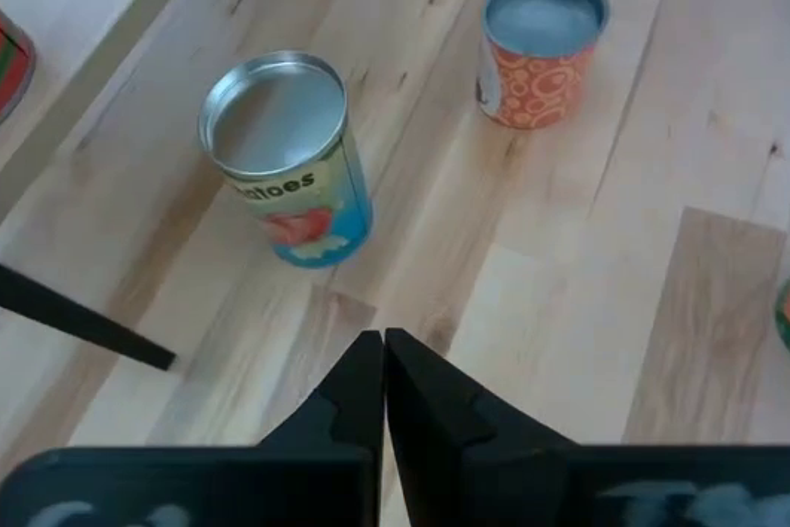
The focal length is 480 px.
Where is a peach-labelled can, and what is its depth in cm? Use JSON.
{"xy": [542, 26], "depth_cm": 25.9}
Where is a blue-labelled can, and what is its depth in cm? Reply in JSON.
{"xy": [277, 140], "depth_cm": 20.4}
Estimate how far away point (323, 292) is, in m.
0.280
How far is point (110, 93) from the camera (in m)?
0.378
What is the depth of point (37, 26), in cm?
18.5
